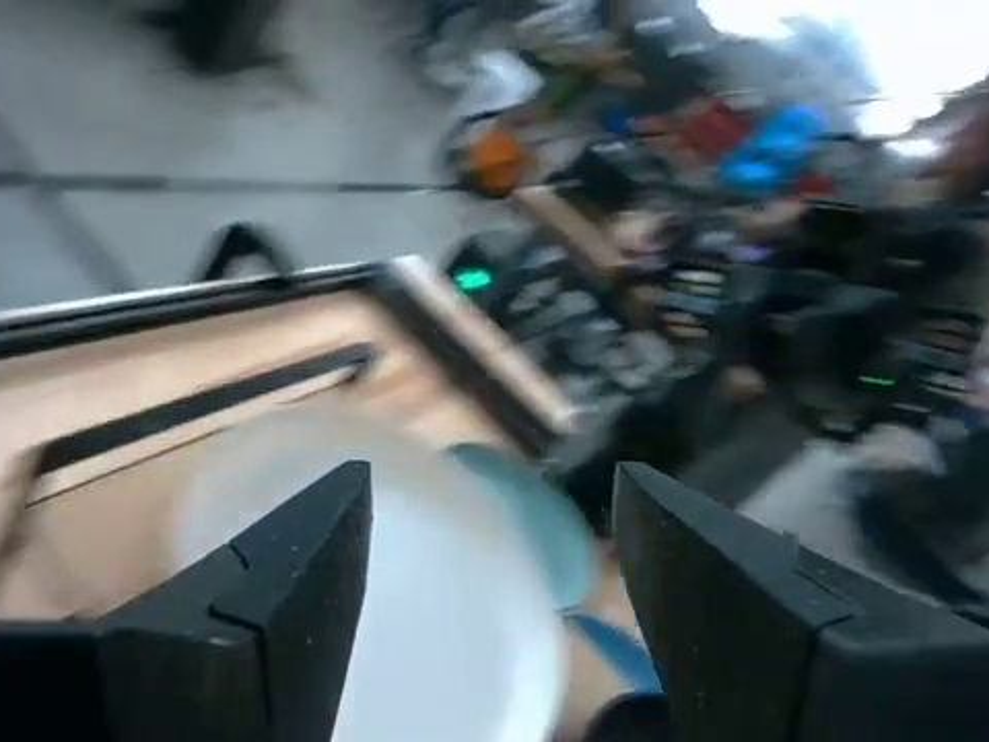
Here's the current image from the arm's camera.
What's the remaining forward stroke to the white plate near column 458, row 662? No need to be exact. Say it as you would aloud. fourteen centimetres
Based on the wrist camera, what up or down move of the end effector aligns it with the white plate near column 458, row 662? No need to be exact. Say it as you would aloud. down sixteen centimetres
